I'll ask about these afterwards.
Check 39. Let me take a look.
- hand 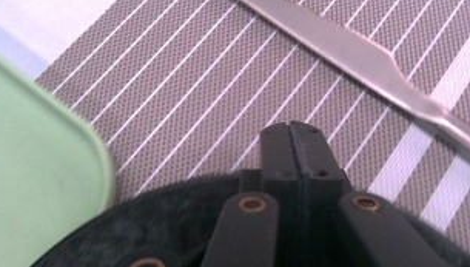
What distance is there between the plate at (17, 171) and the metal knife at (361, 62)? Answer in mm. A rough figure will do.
Going straight from the plate at (17, 171) to the metal knife at (361, 62) covers 160 millimetres.

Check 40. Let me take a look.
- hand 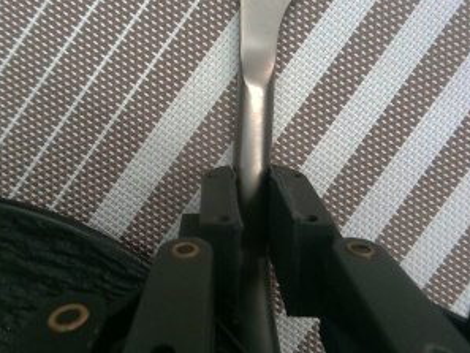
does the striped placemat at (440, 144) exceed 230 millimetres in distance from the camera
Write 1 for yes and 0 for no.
0

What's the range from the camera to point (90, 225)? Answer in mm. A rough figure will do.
The picture puts point (90, 225) at a depth of 109 millimetres.

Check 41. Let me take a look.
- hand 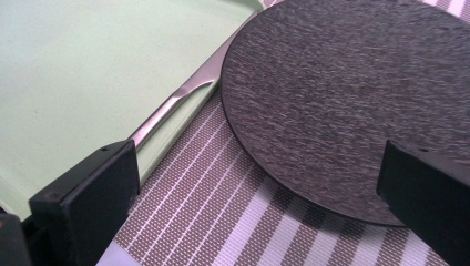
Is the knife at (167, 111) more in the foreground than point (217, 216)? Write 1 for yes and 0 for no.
0

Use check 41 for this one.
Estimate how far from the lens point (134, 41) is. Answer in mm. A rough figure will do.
Point (134, 41) lies at roughly 245 millimetres from the camera.

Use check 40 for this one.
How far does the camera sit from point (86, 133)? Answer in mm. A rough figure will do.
From where the picture was taken, point (86, 133) is about 107 millimetres away.

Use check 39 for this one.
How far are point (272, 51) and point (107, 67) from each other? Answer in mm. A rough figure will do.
Point (272, 51) and point (107, 67) are 79 millimetres apart.

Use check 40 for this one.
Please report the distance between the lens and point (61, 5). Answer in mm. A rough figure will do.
By my estimate, point (61, 5) is 104 millimetres from the camera.

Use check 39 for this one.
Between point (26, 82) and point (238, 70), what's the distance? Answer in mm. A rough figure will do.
Measured in 3D, the distance from point (26, 82) to point (238, 70) is 93 millimetres.

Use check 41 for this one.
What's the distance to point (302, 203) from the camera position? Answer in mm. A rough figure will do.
The camera depth at point (302, 203) is 160 millimetres.

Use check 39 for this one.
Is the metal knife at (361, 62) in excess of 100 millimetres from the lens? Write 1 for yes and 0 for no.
1

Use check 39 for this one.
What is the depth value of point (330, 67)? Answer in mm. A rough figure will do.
Point (330, 67) sits 155 millimetres from the camera.

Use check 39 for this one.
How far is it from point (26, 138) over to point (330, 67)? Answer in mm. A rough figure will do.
The segment joining point (26, 138) and point (330, 67) has a length of 140 millimetres.

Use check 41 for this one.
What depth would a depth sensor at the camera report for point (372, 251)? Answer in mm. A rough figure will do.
Point (372, 251) has a depth from the camera of 145 millimetres.

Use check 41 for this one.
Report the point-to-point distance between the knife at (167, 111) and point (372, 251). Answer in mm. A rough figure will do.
The actual distance between the knife at (167, 111) and point (372, 251) is close to 172 millimetres.

